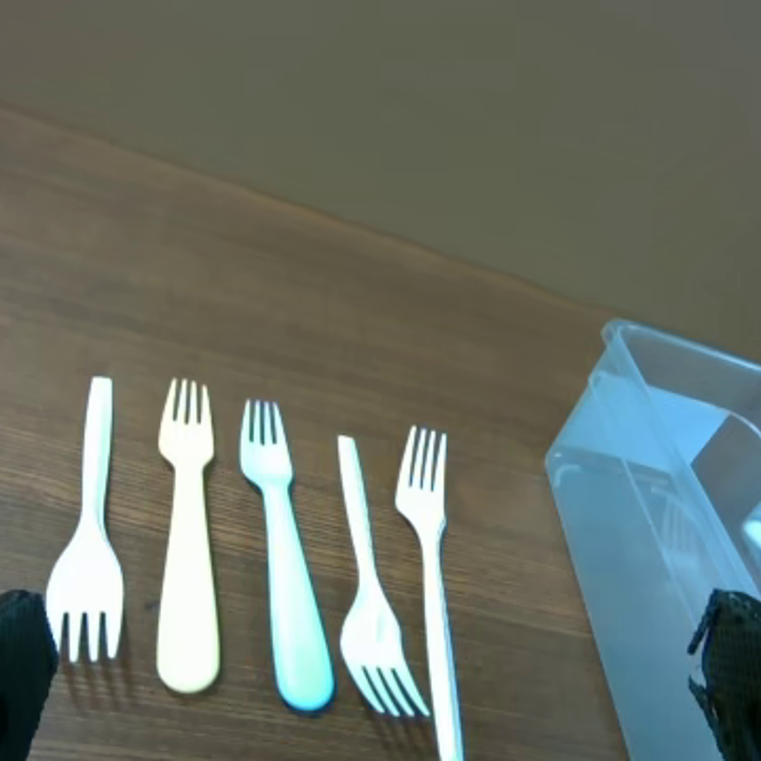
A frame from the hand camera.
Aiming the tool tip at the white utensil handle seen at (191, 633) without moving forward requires 7.1 centimetres left and 12.6 centimetres down.
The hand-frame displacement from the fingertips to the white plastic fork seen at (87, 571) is 11.2 centimetres left, 10.8 centimetres down and 13.2 centimetres forward.
